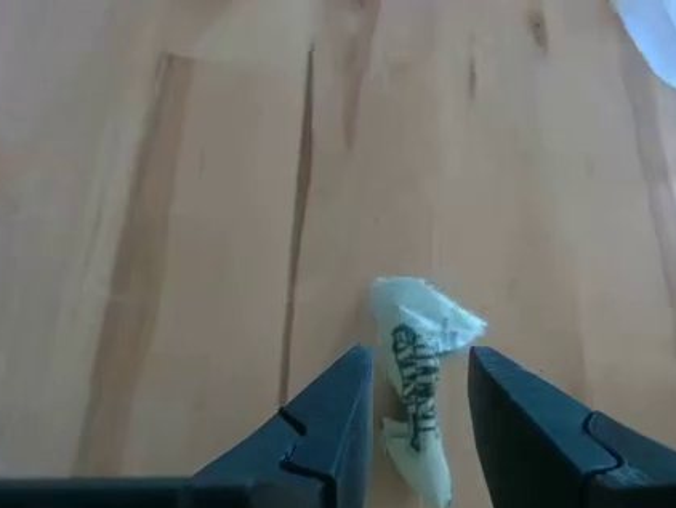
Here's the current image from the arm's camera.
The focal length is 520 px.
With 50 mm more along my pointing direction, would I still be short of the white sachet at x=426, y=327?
No.
